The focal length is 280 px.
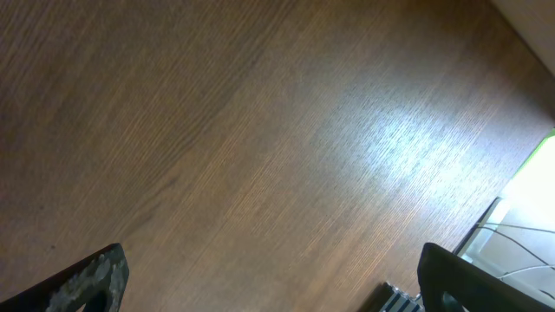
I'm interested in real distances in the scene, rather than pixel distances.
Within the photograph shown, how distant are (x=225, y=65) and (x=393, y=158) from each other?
0.232 meters

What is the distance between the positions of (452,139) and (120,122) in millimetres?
397

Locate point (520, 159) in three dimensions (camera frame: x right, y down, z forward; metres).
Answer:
(0.342, 0.007, 0.388)

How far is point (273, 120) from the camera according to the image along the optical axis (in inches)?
12.50

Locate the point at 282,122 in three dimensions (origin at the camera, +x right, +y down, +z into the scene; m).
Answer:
(0.008, -0.037, 0.319)

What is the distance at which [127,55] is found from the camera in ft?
0.910

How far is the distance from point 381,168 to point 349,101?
0.096 m

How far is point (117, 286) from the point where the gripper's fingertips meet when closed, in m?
0.051

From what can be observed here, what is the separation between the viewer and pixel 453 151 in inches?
14.44

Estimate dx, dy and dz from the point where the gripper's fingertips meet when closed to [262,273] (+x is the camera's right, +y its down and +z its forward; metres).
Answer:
(-0.016, 0.116, 0.263)

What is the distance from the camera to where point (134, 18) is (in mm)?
272

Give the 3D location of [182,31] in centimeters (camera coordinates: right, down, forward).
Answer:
(-9.3, -12.4, 28.2)

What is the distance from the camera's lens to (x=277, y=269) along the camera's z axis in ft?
1.181

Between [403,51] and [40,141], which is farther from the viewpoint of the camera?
[403,51]

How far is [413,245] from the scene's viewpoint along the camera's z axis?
0.389 metres

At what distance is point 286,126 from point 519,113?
318 millimetres

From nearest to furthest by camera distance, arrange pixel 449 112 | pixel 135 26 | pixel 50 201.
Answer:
pixel 135 26 < pixel 50 201 < pixel 449 112

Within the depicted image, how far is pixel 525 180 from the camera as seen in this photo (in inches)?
15.58

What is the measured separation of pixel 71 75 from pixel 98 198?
0.423 ft

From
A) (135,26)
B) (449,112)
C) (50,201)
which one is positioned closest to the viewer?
(135,26)

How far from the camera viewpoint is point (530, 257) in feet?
1.416

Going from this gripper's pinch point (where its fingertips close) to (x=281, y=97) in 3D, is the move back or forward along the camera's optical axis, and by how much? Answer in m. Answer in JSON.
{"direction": "forward", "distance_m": 0.218}

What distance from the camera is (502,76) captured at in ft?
1.166

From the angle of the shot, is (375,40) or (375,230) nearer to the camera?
(375,40)

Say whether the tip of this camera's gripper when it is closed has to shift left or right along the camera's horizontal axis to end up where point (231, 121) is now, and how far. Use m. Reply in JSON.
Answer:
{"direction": "left", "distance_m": 0.047}

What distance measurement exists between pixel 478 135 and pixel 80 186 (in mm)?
484
